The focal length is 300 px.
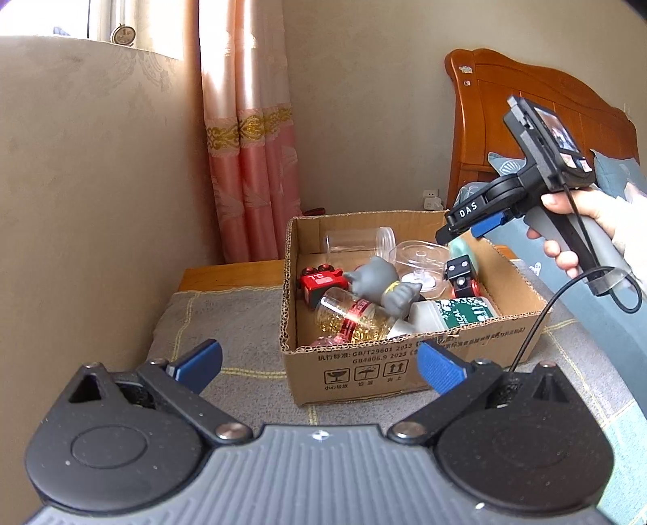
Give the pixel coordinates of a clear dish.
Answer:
(420, 258)

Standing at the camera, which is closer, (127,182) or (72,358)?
(72,358)

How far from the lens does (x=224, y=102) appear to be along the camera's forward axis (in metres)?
0.496

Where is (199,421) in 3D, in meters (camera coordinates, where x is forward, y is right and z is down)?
(0.063, -0.029, 0.037)

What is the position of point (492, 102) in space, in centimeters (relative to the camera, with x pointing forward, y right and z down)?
(101.3, 75.9, -74.2)

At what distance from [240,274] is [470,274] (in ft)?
1.019

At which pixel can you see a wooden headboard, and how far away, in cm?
[487, 108], 102.1 cm

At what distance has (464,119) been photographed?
1036 millimetres

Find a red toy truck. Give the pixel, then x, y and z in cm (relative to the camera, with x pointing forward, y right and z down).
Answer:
[320,283], at (32.6, 0.0, 1.3)

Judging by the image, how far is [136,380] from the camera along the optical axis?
0.266 feet

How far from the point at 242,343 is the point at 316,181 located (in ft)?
3.640

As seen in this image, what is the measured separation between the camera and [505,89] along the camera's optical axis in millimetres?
997

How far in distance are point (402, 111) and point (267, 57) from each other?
0.781 metres

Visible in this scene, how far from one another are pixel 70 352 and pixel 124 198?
0.200 meters

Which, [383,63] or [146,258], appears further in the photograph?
[383,63]

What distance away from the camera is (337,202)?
1.374 meters

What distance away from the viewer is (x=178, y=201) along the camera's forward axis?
48.3 cm

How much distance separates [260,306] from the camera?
0.363 metres

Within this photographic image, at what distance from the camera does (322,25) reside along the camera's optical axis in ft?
3.066

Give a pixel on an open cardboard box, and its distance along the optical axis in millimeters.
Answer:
[404, 364], 231 millimeters

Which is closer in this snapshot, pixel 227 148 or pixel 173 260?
pixel 173 260
